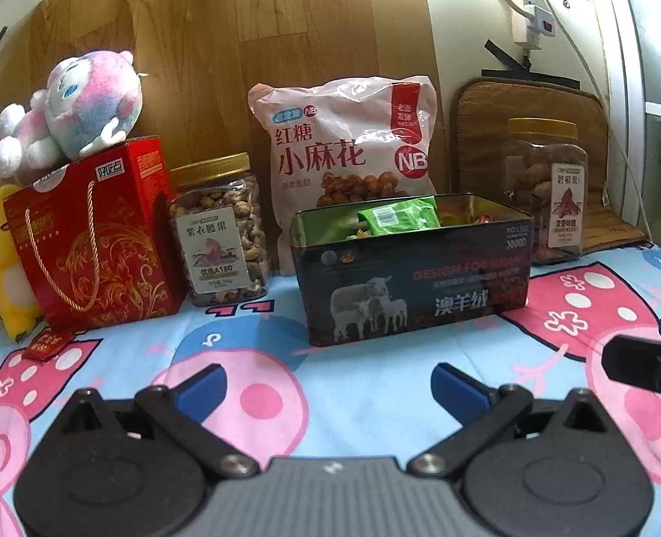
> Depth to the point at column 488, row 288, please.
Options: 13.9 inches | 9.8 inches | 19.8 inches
9.8 inches
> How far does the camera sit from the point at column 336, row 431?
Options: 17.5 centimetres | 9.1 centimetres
17.5 centimetres
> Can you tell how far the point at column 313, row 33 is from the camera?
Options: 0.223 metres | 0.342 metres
0.342 metres
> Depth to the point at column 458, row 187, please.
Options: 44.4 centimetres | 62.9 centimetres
44.4 centimetres
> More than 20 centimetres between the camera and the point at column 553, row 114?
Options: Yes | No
Yes
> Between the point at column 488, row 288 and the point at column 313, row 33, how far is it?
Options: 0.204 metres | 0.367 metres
0.367 metres
